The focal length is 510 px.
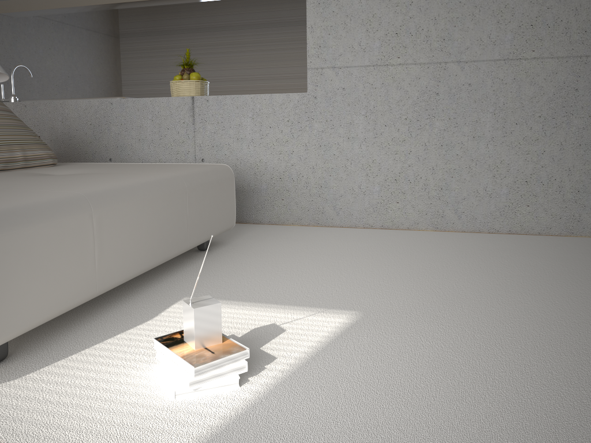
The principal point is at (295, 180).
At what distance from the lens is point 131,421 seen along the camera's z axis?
133 centimetres

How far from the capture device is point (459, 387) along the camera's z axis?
1480 millimetres

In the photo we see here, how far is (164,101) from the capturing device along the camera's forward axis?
13.6 feet

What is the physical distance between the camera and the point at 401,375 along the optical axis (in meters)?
1.56

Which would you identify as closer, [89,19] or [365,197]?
[365,197]

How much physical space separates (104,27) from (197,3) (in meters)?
1.57

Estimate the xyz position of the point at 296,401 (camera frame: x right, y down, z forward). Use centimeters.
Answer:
(0, 61, 142)

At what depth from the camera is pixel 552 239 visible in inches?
132

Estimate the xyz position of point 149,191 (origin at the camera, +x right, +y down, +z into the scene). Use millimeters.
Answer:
(-683, 52, 2390)

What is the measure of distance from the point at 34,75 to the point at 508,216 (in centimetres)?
628

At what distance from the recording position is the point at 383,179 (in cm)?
373

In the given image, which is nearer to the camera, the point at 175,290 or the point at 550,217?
the point at 175,290

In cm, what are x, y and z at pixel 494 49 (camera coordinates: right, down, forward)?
(134, -89, 344)

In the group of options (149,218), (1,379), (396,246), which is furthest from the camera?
(396,246)

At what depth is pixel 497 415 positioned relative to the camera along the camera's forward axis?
4.38 ft

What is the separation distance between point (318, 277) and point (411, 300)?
0.53 m

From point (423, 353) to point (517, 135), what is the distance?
224 cm

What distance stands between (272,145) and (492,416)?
2831mm

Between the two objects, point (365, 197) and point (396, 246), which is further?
point (365, 197)

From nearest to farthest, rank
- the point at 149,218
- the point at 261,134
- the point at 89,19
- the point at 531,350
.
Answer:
the point at 531,350 < the point at 149,218 < the point at 261,134 < the point at 89,19

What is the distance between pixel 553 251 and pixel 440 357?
1717mm

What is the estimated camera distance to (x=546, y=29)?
11.0 ft

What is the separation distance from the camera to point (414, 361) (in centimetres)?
164
